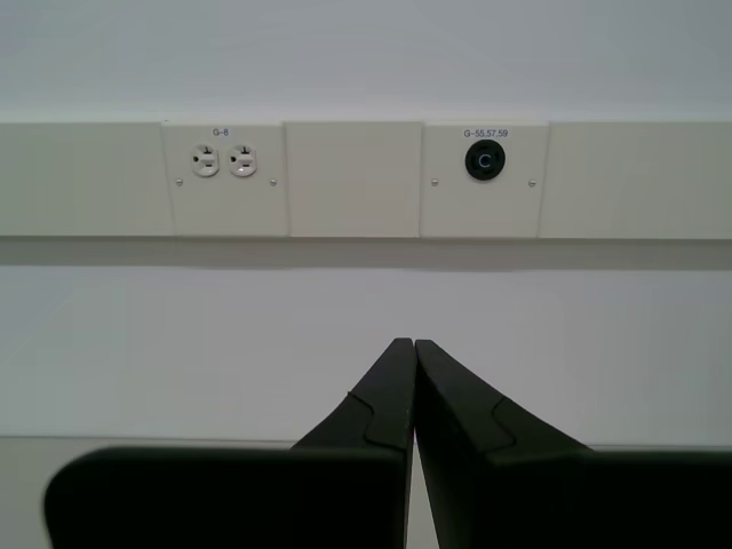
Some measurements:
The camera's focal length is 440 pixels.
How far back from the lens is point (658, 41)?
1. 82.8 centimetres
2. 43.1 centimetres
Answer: 2
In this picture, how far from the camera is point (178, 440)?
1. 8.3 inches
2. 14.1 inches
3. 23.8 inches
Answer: 3
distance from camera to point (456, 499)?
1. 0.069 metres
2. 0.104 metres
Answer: 1
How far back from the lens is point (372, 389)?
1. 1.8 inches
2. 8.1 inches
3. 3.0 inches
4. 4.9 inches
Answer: 3
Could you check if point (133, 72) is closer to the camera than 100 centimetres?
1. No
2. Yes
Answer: 2
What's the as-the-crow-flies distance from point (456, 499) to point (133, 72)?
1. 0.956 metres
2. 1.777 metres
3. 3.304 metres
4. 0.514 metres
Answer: 4
